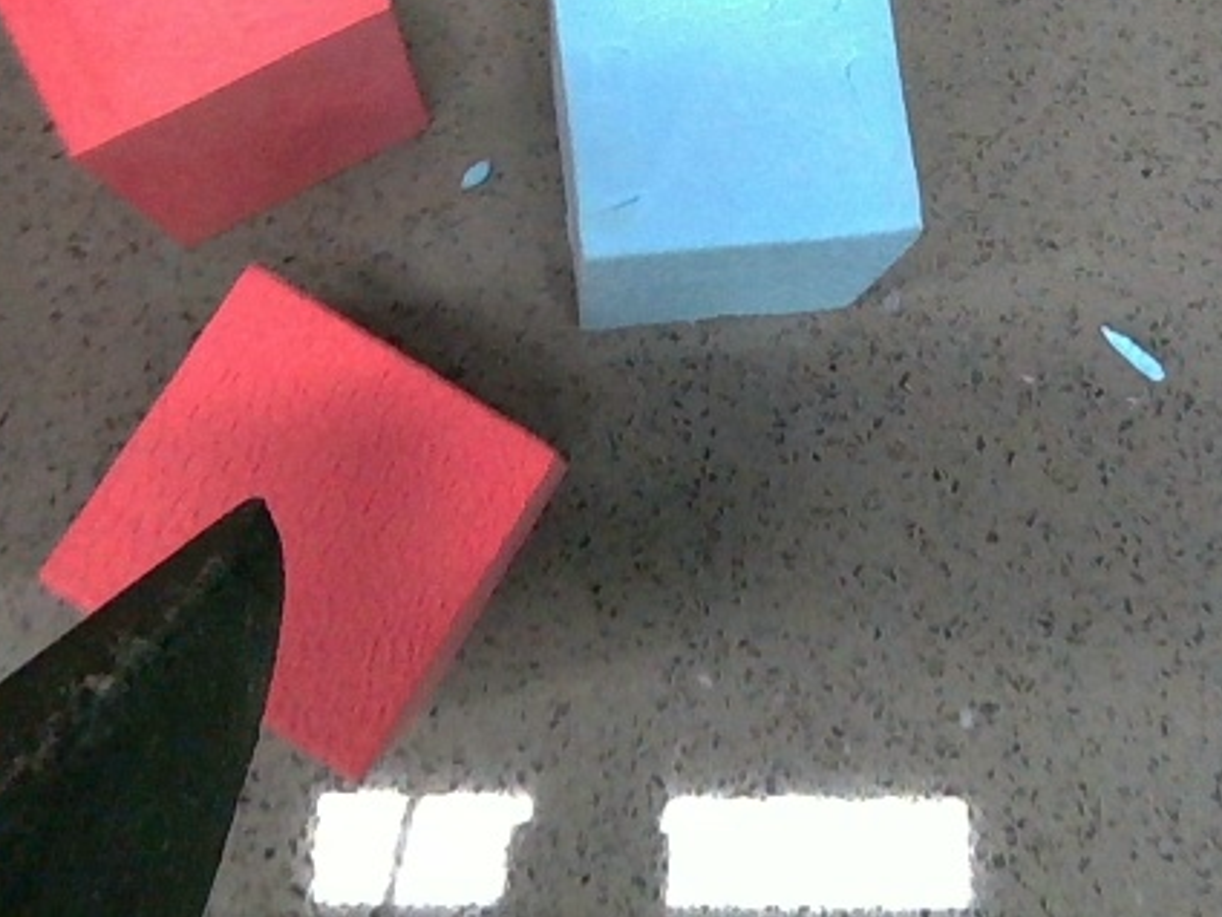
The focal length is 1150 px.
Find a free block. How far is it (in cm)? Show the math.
Position in the image: (402, 488)
Edge pixels: (144, 420), (468, 625)
Size in the image = sqrt((468 - 144)**2 + (625 - 420)**2) = 383 px
True size ~ 5.9 cm
Distance from the camera = focal length * true size / size in the image = 1150 * 5.9 / 383 = 17.7 cm
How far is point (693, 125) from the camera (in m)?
0.192
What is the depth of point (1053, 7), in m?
0.269
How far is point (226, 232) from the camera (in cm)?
24.3
